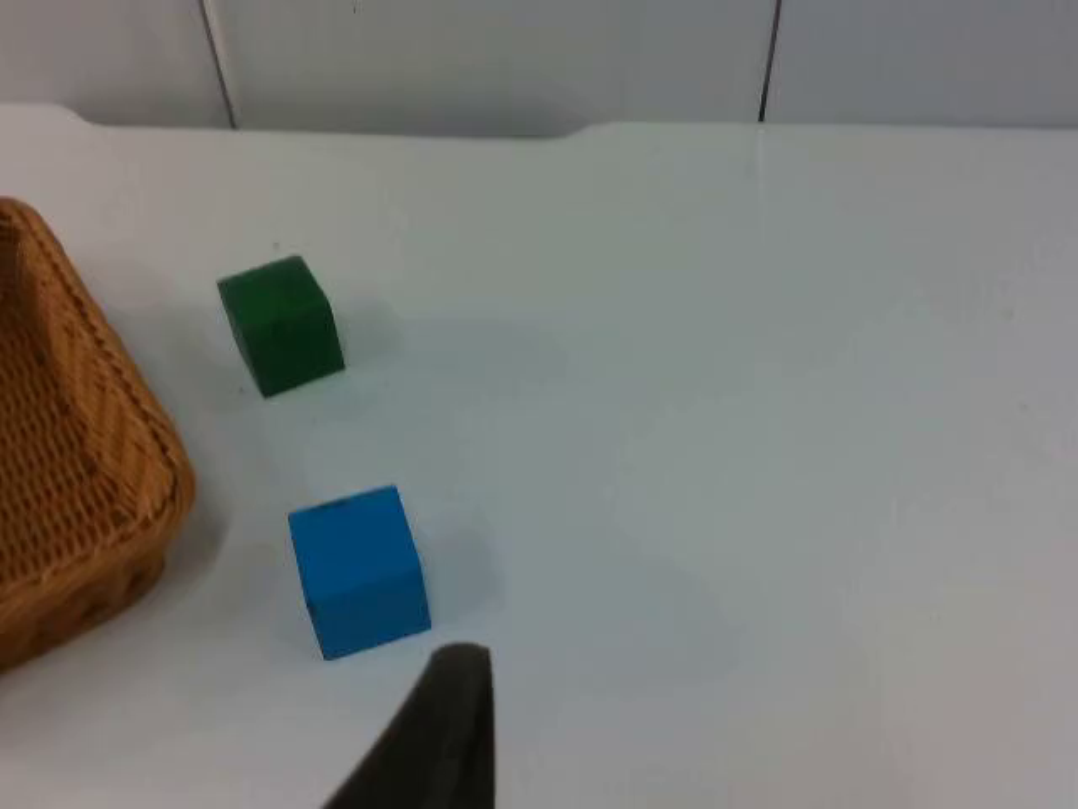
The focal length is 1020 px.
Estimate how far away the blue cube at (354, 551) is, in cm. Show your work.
Physical size: about 6.7 cm
Edges: (340, 499), (379, 644)
Size in the image = sqrt((379 - 340)^2 + (644 - 499)^2) = 150 px
Distance from the camera = focal length * physical size / size in the image = 1020 * 6.7 / 150 = 45.6 cm
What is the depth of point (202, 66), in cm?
75.5
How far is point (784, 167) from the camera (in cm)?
71.1
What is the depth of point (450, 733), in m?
0.093
